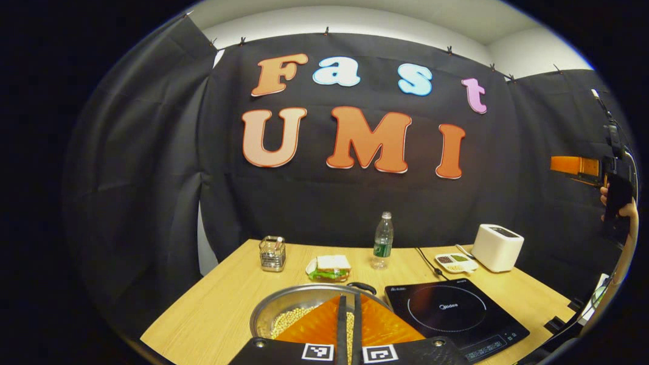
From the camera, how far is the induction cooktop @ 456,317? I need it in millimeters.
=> 241 millimeters
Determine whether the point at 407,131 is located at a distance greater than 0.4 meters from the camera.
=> yes
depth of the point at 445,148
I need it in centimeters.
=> 76.4 centimeters
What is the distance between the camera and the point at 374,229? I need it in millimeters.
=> 870 millimeters
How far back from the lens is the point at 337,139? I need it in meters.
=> 0.824 meters
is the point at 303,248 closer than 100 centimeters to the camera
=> yes
